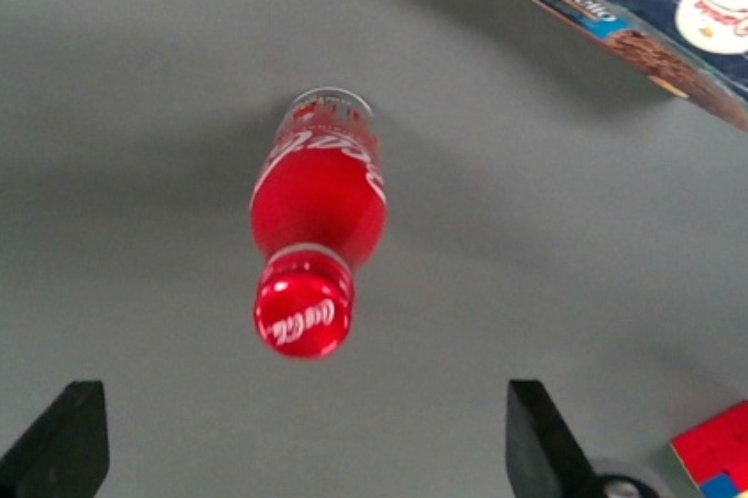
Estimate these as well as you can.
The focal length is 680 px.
Along where the gripper points, the separation between its tips and the small colour cube at (743, 460) is 22.1 cm.
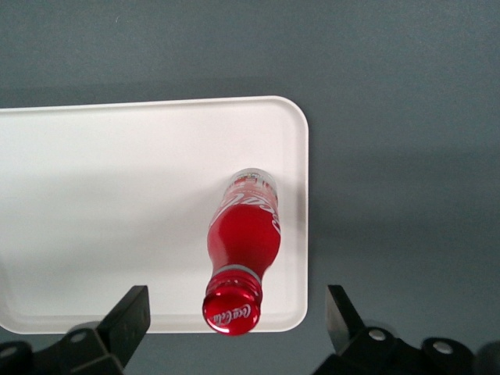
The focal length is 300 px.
Along where the gripper points, the separation between its tips and the pale pink tray at (117, 196) is 16.9 cm.
